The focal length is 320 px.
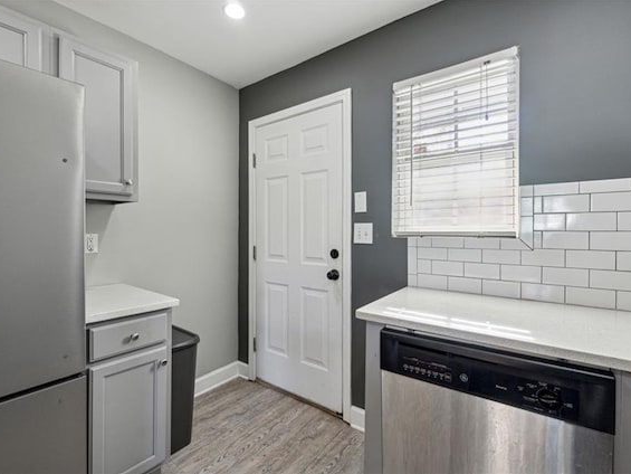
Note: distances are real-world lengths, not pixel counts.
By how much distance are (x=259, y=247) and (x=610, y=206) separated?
83.7 inches

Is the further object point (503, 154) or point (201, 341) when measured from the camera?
point (201, 341)

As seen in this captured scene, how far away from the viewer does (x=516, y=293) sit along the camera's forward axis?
156cm

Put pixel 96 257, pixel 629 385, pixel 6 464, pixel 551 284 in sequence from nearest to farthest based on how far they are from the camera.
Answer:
1. pixel 629 385
2. pixel 6 464
3. pixel 551 284
4. pixel 96 257

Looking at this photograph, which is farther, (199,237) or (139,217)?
(199,237)

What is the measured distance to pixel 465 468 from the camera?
1.09 meters

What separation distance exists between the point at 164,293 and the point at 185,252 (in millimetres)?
336

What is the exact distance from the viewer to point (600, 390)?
0.91 meters

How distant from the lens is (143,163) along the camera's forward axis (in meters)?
2.15

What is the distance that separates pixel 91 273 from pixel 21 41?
3.90 feet

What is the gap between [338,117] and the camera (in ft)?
7.12

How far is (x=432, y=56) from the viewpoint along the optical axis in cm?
182

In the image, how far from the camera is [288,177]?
7.97 ft

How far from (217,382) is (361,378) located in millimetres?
1230

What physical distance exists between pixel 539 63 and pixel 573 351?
4.27ft

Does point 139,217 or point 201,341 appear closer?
point 139,217

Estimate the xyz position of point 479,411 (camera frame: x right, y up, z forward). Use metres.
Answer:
(0.54, -0.57, 1.07)

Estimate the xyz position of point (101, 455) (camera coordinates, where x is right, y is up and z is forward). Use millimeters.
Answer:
(-915, -929, 1342)

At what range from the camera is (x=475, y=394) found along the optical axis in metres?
1.08

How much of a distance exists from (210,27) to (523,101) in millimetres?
1806

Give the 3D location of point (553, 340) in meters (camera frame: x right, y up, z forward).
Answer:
(0.73, -0.32, 1.02)

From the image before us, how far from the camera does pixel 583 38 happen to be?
1.43 metres

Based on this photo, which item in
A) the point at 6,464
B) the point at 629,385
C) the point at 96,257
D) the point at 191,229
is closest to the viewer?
the point at 629,385
